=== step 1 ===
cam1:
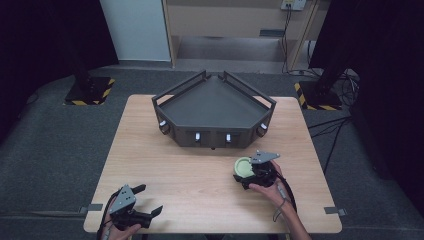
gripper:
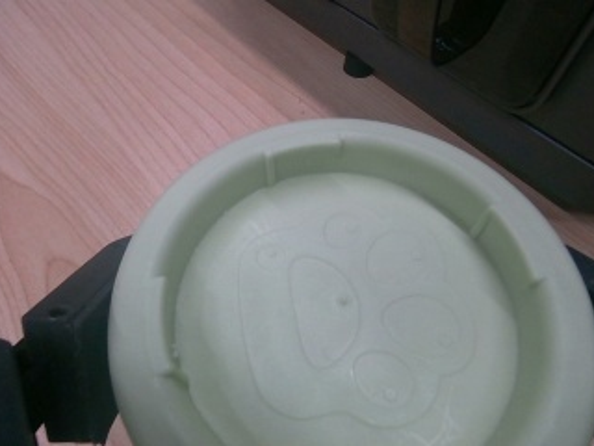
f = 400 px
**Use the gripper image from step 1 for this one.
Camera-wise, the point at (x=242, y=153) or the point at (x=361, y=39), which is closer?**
The point at (x=242, y=153)

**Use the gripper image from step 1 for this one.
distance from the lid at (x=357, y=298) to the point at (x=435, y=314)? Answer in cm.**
Roughly 1.3 cm

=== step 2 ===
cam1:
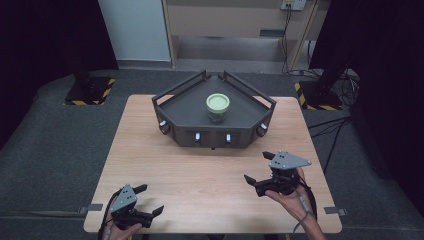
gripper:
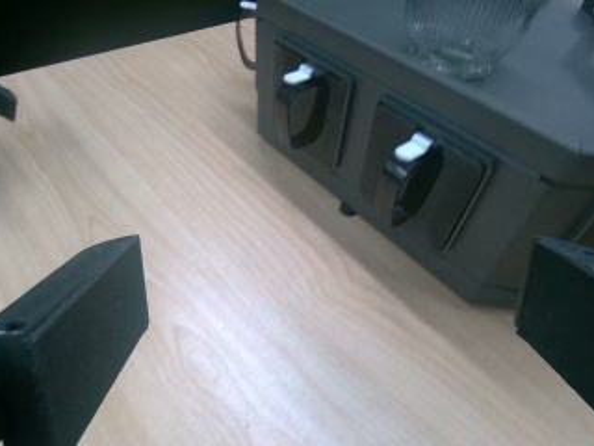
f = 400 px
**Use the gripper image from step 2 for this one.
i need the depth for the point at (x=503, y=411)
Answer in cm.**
Roughly 24.0 cm

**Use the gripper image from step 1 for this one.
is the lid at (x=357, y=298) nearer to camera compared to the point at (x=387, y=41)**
Yes

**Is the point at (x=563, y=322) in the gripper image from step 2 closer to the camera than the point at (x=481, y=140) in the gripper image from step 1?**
Yes

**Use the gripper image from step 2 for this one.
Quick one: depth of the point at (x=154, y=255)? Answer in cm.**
Roughly 30.0 cm

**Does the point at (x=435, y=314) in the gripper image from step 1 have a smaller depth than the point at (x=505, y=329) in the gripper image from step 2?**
Yes

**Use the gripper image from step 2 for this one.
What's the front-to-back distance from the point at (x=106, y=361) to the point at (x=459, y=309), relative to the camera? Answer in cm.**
Roughly 21.0 cm

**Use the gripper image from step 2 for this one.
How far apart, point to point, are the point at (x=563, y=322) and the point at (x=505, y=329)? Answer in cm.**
Roughly 22.2 cm

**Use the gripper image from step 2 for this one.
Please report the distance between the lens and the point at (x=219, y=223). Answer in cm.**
Roughly 32.7 cm

